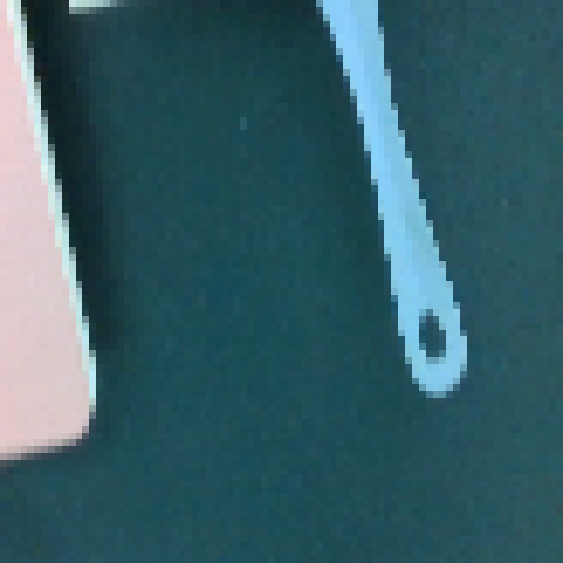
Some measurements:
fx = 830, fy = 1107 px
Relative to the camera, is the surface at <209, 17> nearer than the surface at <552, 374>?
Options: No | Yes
Yes

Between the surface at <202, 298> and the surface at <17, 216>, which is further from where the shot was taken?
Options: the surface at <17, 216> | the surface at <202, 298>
the surface at <202, 298>

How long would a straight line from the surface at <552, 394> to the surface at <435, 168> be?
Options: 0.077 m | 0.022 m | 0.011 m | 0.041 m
0.077 m

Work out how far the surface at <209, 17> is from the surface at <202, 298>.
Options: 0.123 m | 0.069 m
0.069 m

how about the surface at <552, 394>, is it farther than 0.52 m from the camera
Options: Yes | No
No

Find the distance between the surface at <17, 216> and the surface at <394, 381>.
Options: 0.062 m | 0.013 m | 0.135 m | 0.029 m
0.135 m

